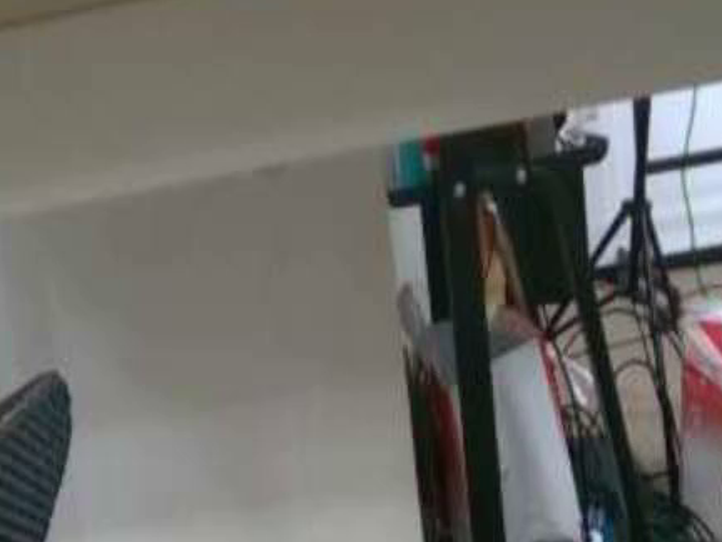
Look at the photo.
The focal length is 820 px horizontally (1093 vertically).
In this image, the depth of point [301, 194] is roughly 858 millimeters.
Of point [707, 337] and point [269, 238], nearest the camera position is point [269, 238].
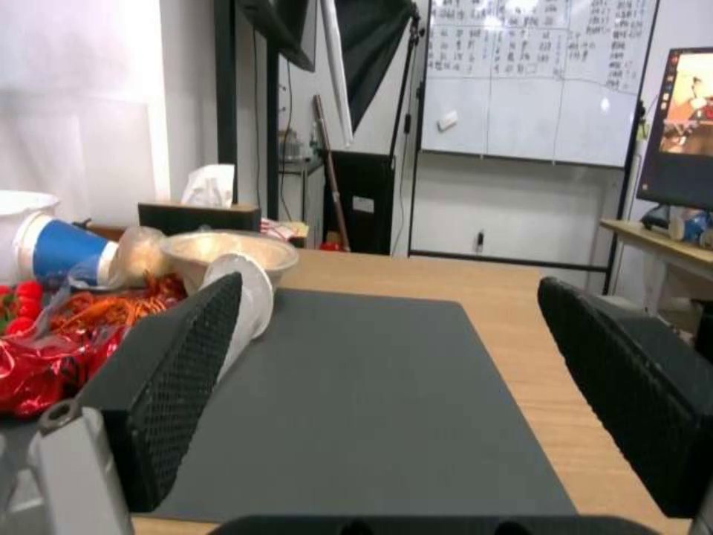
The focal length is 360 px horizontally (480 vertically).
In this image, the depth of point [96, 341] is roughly 341 millimeters.
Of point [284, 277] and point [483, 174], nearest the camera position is point [284, 277].
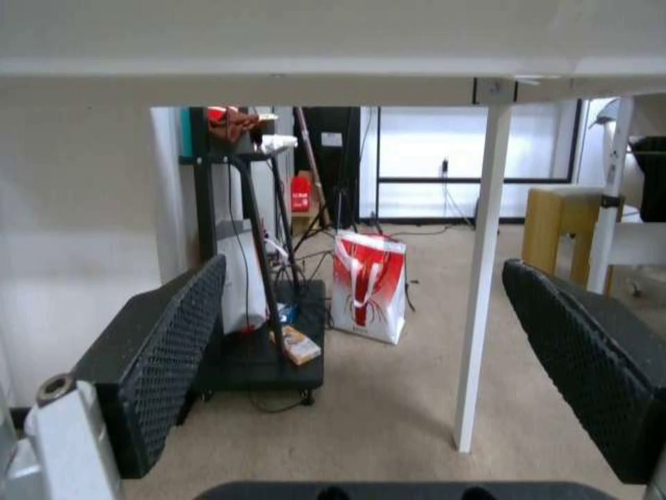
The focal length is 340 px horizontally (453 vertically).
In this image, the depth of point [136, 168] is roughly 844 millimeters.
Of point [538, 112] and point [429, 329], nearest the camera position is point [429, 329].
